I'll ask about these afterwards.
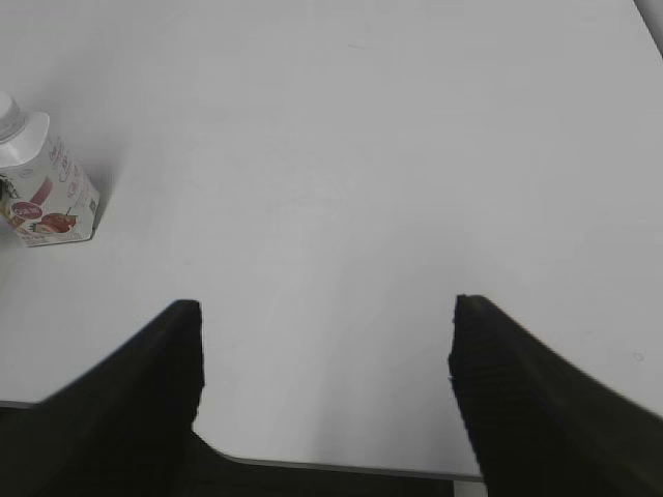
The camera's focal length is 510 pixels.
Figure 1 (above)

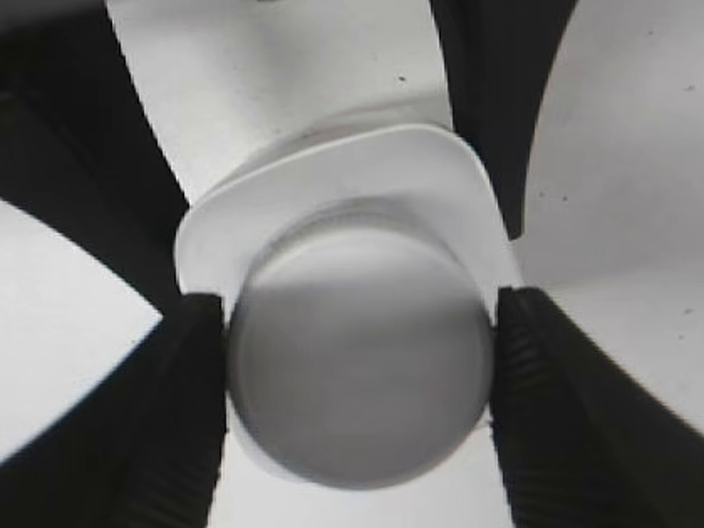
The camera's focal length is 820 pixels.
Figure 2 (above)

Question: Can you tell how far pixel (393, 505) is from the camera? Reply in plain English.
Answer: Depth: 0.258 m.

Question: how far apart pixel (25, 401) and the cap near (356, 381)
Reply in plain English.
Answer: Roughly 0.171 m in a straight line.

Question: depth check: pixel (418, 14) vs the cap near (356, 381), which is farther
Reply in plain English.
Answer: Pixel (418, 14), by depth.

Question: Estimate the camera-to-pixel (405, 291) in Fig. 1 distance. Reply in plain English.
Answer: Approximately 0.397 m.

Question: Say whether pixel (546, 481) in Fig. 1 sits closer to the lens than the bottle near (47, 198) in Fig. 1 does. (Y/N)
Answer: Y

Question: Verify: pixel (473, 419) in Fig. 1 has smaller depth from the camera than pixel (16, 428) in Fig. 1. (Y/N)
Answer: N

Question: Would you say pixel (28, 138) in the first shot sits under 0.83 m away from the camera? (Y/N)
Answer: Y

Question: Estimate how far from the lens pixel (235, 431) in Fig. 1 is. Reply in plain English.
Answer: Close to 0.339 m.

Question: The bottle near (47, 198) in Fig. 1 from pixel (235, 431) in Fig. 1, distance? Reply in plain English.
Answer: Somewhere around 0.221 m.

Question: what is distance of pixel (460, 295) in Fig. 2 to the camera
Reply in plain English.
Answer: About 0.119 m from the camera.

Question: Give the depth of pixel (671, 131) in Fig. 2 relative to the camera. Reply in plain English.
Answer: About 0.229 m from the camera.

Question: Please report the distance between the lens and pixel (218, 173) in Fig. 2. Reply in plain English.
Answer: 0.239 m or so.

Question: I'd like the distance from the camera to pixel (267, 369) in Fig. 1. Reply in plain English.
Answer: The depth is 0.362 m.

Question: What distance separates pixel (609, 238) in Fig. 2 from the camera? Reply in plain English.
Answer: It's roughly 0.237 m from the lens.

